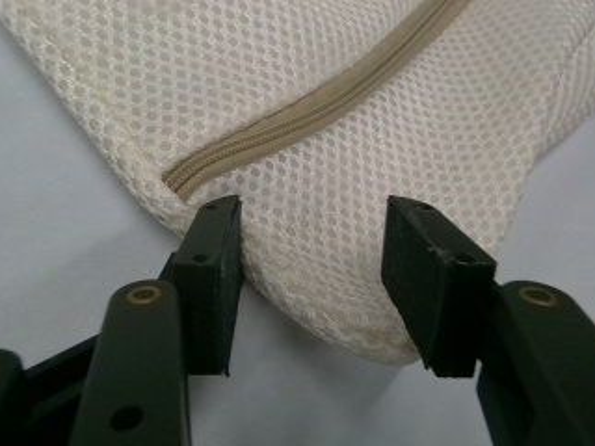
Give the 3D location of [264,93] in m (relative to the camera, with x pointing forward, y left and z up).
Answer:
(0.114, 0.009, 0.037)

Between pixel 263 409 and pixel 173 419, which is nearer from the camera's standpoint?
pixel 173 419

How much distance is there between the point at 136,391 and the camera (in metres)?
0.051

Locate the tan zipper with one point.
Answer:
[298, 116]

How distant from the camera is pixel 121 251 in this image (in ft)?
0.317

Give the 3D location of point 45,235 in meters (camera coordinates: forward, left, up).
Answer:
(0.097, 0.063, -0.003)

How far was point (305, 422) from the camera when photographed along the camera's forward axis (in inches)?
4.22

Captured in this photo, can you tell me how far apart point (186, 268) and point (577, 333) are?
6.3 centimetres

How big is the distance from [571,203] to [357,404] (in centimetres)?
12.0

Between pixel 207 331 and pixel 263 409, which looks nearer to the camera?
pixel 207 331

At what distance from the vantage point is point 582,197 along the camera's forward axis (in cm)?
16.8

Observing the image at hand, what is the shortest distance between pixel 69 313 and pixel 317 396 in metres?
0.067

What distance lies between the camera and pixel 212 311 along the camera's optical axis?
2.81 inches

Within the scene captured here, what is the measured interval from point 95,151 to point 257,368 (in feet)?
0.223

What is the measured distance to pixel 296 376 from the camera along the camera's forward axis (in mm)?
109

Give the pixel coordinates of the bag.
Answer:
(344, 140)

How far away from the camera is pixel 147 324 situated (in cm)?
6.2

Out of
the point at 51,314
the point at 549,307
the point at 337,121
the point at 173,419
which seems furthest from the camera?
the point at 337,121

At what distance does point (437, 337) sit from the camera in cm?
7.4
